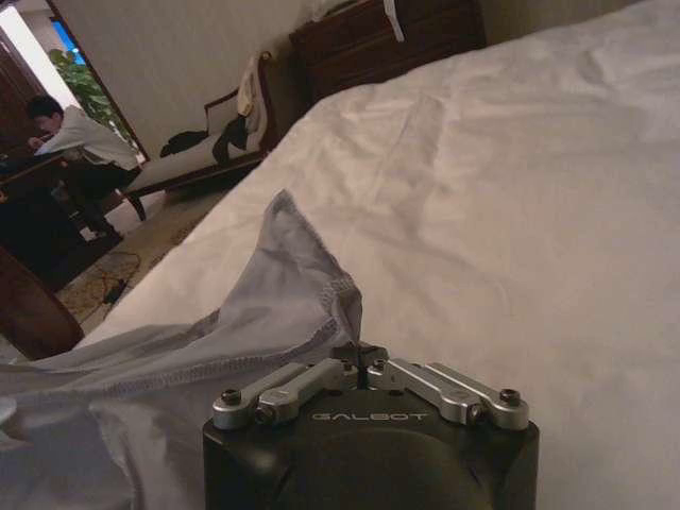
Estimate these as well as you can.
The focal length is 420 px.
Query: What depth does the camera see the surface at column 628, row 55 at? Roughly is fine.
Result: That's 75 centimeters.
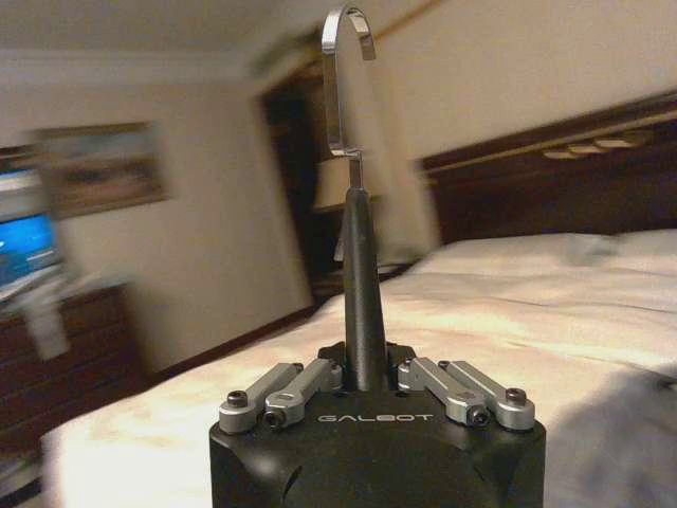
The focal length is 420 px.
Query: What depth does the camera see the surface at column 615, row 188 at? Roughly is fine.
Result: That's 172 centimeters.
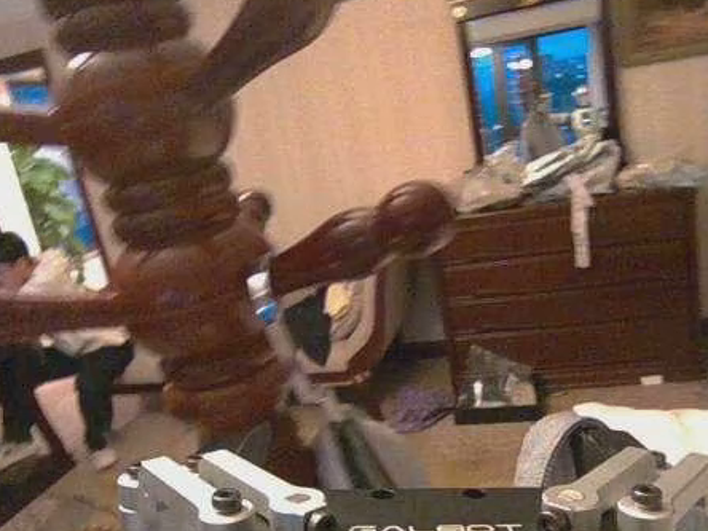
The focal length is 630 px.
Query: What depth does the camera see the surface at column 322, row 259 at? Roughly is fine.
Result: That's 27 centimeters.
